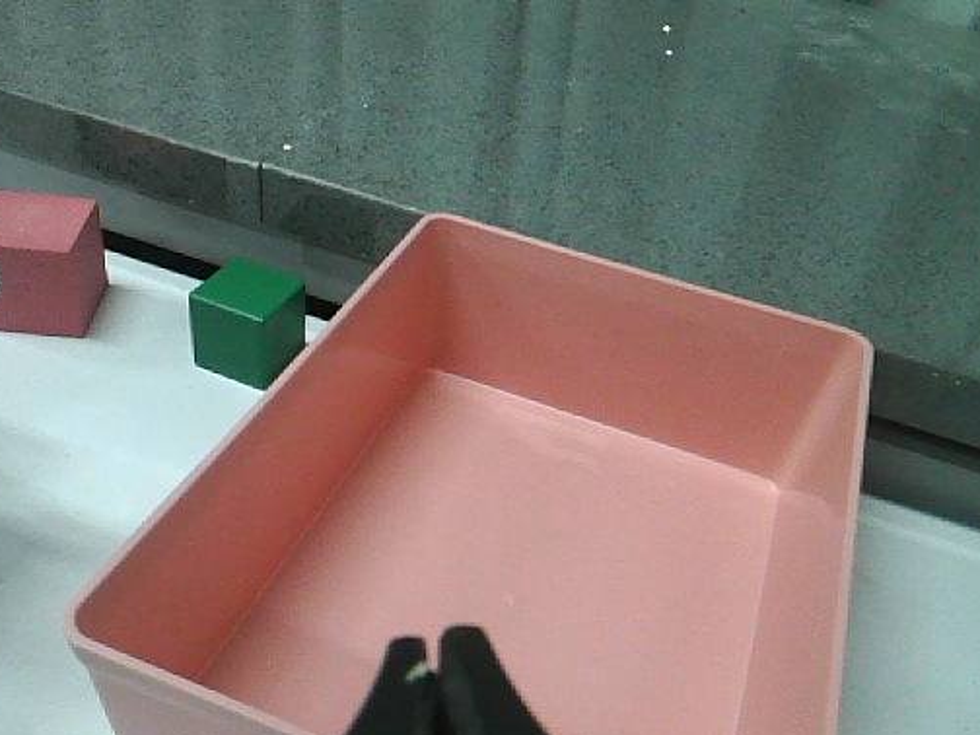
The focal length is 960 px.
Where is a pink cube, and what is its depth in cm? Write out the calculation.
Position in the image: (41, 242)
Opposite edges: (35, 193), (35, 331)
Size in pixels = 331 − 193 = 138 px
Physical size ≈ 8.2 cm
Depth = focal length × physical size / size in pixels = 960 × 8.2 / 138 = 57.0 cm
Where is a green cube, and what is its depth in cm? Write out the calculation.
Position in the image: (249, 310)
Opposite edges: (226, 374), (265, 266)
Size in pixels = √((265 − 226)² + (374 − 266)²) = 115 px
Physical size ≈ 6.7 cm
Depth = focal length × physical size / size in pixels = 960 × 6.7 / 115 = 55.9 cm
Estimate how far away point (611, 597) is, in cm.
45.9
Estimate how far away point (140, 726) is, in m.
0.324
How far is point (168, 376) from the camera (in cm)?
55.6
